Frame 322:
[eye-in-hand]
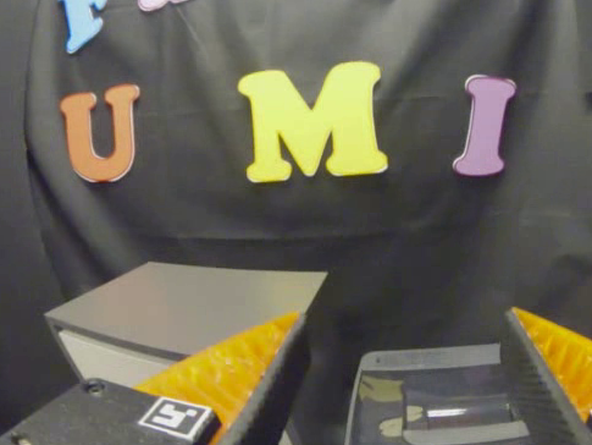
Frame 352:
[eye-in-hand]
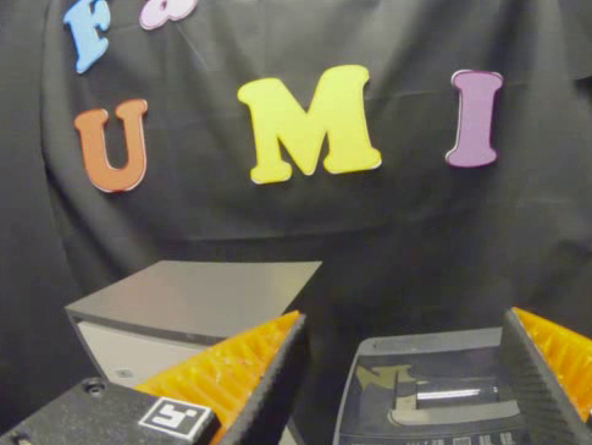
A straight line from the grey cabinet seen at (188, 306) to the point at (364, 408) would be 34.0 cm long.
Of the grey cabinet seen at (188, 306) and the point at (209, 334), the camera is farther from the grey cabinet seen at (188, 306).
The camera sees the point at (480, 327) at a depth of 107.3 cm.
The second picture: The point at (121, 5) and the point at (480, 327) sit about 167.4 cm from each other.
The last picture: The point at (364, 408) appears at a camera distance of 59.7 cm.
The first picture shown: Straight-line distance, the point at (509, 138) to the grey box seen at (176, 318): 88.6 cm.
